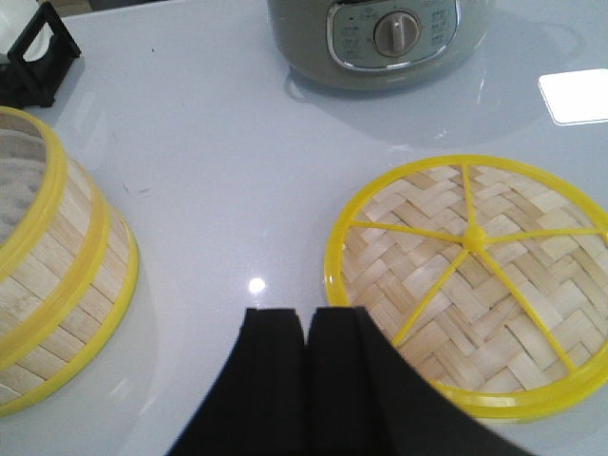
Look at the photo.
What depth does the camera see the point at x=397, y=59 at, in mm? 448 mm from the camera.
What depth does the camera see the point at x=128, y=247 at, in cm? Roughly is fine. Approximately 41 cm.
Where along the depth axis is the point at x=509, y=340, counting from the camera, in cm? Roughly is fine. Close to 30 cm.
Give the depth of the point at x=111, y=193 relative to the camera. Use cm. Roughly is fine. That's 49 cm.
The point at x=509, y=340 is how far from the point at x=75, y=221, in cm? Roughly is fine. I get 31 cm.
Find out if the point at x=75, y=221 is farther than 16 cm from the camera Yes.
